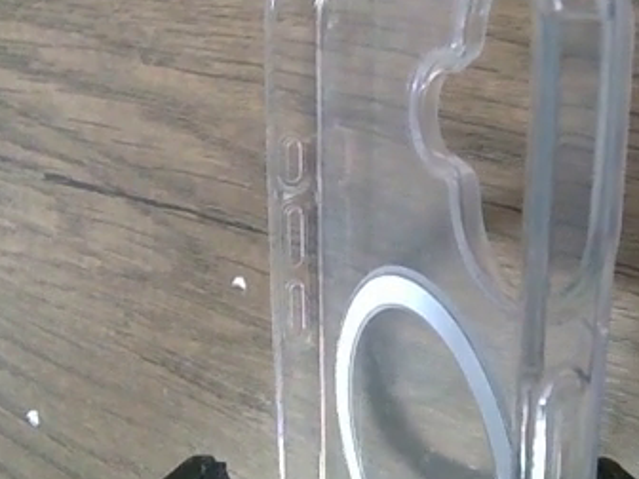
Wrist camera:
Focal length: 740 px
From where the camera stands, is the surface at x=617, y=149 or the surface at x=200, y=230 closer? -> The closer one is the surface at x=617, y=149.
What is the distance between the surface at x=617, y=149 and the surface at x=271, y=337, measured point to point? Measure in inches. -> Estimated: 3 inches.
Does the surface at x=480, y=177 lie beyond 6.9 inches of the camera? -> No.
Compute the depth of the surface at x=474, y=166 in camera coordinates. Measure in inches. -> 5 inches from the camera.
